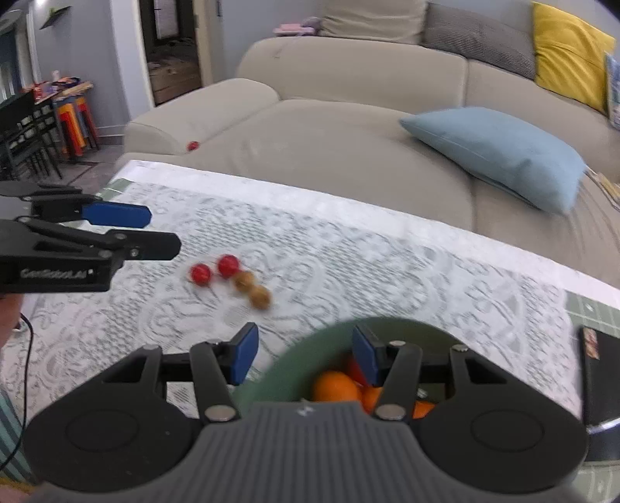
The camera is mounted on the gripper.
The z-distance from the camera to the spot at [376, 163] is 591 mm.
The z-distance from the camera to the spot at [278, 110] is 897 mm.
From the viewpoint of this photo, the spot at [145, 171] is 628 mm away.
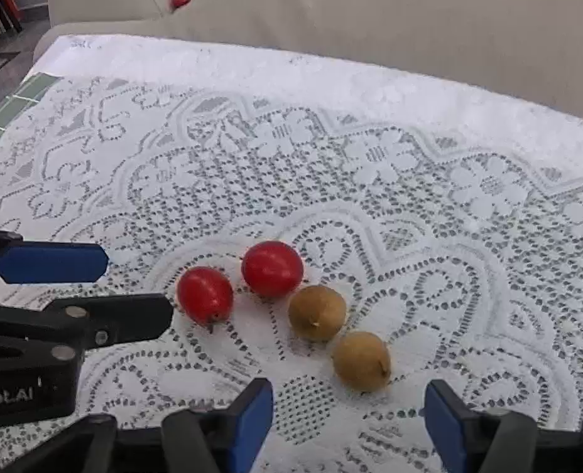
The z-distance from the camera to the spot at [51, 260] is 183 mm.
The z-distance from the camera to the spot at [100, 58] is 514 mm.
From the viewpoint of this photo, the spot at [83, 403] is 232 mm away.
